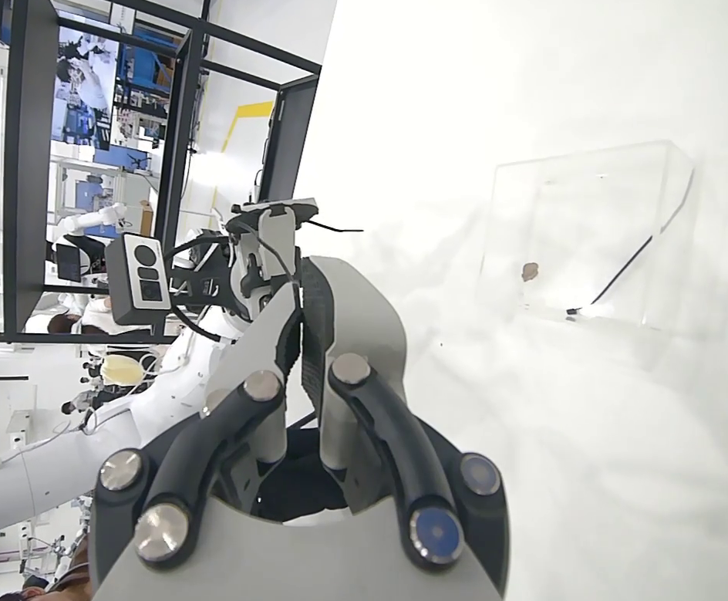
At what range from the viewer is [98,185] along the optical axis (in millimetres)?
3526

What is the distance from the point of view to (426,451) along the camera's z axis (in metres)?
0.074

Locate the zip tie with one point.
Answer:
(338,229)

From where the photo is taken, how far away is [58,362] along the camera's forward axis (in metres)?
4.009

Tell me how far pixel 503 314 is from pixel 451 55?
242 mm

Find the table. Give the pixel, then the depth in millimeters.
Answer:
(524, 10), 272 millimeters

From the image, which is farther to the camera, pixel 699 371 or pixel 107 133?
pixel 107 133

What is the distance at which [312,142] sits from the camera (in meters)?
0.548

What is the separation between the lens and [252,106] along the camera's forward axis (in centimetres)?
259.3

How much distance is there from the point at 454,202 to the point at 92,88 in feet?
13.752

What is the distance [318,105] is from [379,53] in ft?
0.483

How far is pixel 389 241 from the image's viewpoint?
15.69 inches

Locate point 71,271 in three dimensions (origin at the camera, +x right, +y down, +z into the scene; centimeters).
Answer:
(-187.0, -15.9, 214.1)

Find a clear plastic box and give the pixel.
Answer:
(603,153)

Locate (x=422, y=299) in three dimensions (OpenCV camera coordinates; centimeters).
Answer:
(5.3, 0.1, 36.0)

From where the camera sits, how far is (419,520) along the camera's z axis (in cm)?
6.3

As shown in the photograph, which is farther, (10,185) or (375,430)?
(10,185)

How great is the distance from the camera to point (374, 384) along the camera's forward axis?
8.5 cm

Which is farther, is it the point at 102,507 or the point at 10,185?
the point at 10,185

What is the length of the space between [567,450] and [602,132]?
20.0 centimetres
